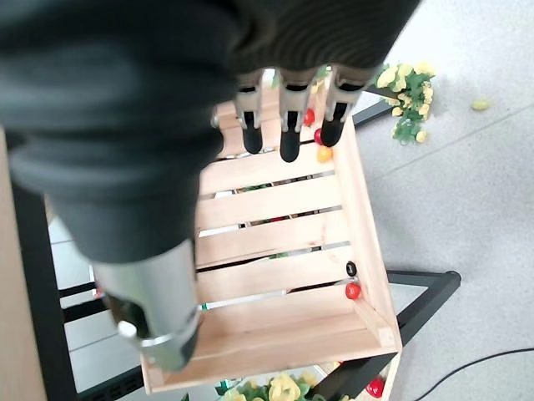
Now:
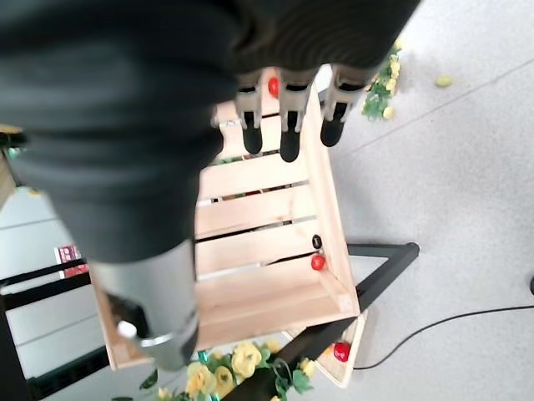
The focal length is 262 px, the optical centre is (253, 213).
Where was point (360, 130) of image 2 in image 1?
[391, 154]
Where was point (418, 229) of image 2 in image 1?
[459, 256]
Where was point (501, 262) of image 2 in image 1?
out of view
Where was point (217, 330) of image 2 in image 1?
[248, 358]
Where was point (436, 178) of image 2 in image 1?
[477, 203]
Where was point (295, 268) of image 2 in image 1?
[328, 296]
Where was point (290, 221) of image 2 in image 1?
[320, 247]
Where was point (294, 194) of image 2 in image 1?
[325, 219]
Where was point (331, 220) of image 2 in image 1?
[368, 247]
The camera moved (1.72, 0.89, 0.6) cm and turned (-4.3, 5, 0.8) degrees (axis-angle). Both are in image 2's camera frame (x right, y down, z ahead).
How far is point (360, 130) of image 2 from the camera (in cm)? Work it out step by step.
Same point in image 1: (391, 154)
Lens distortion: small
With the camera's turn undone = (391, 154) rotated by (4.3, -5, -0.8) degrees = (364, 134)
Shift in x = 364 - 360 = 4 px, too small to triangulate
Depth ~ 88.5 cm
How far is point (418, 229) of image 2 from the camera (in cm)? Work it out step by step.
Same point in image 1: (459, 256)
Lens distortion: small
With the camera's turn undone = (459, 256) rotated by (4.3, -5, -0.8) degrees = (423, 232)
Shift in x = 423 - 418 = 5 px, too small to triangulate
Depth ~ 76.9 cm
